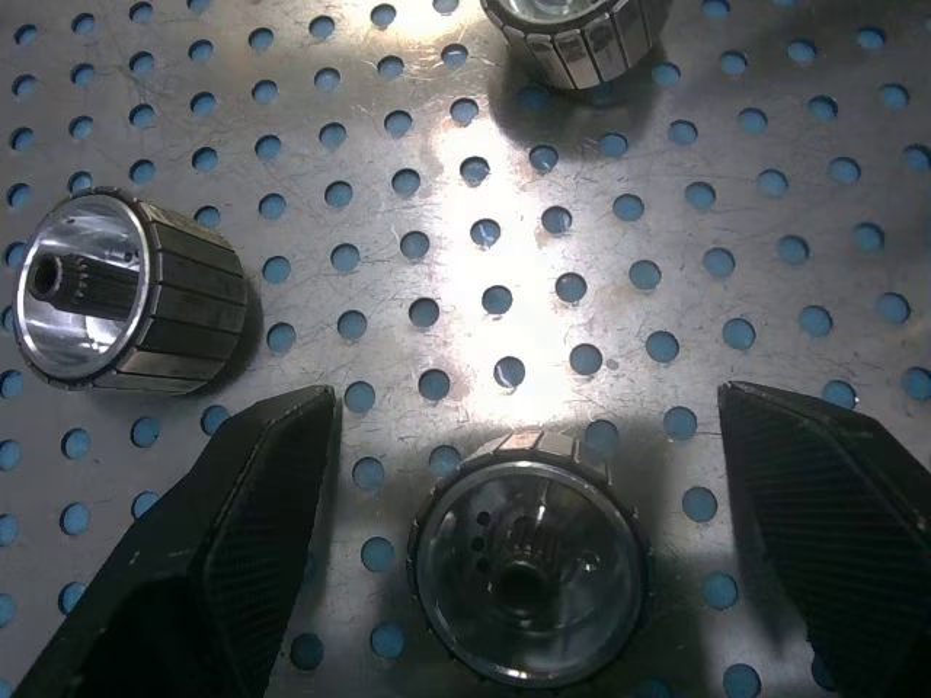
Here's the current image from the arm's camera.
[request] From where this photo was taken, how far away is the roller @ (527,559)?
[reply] 82mm.
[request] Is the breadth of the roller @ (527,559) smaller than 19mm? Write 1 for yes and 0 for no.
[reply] 0
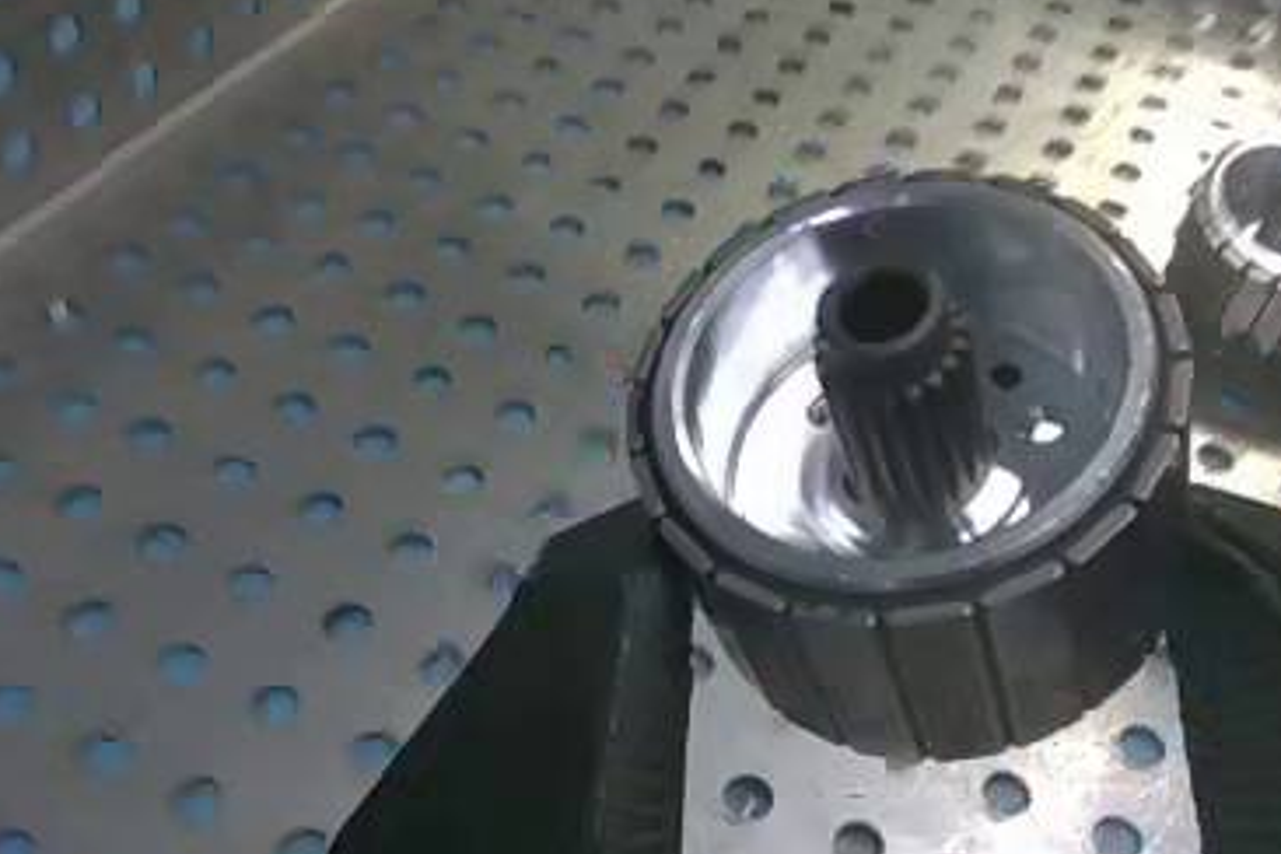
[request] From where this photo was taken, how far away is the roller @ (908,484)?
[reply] 94mm.
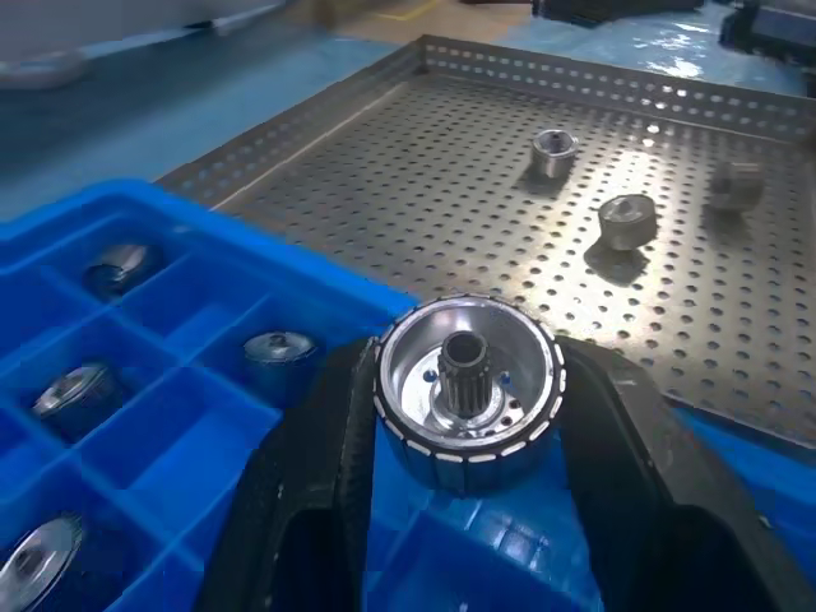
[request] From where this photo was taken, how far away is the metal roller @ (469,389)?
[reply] 90mm.
